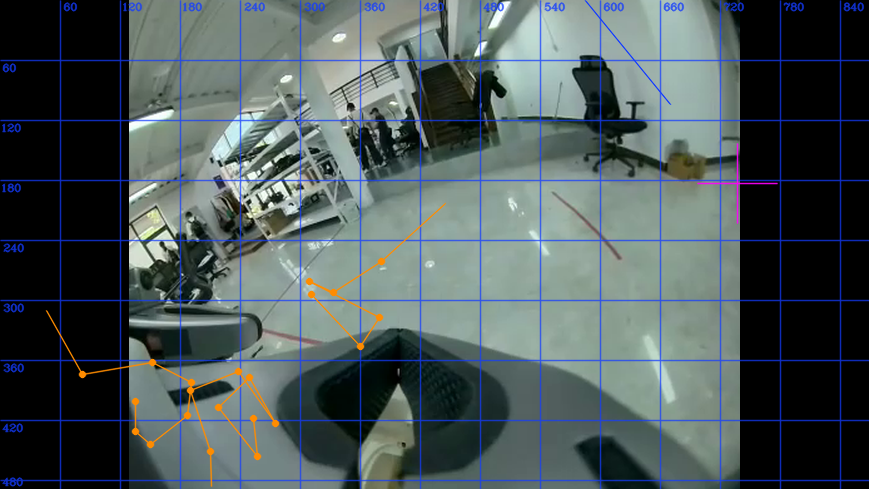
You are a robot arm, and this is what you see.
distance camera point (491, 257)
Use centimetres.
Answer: 110 cm
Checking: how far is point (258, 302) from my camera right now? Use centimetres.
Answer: 130 cm
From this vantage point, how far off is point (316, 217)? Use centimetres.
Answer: 244 cm
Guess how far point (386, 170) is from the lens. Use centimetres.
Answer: 314 cm
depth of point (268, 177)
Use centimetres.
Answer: 216 cm
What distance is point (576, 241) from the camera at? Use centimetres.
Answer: 99 cm
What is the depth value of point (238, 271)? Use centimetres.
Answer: 223 cm
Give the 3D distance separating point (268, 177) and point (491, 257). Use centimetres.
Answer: 327 cm
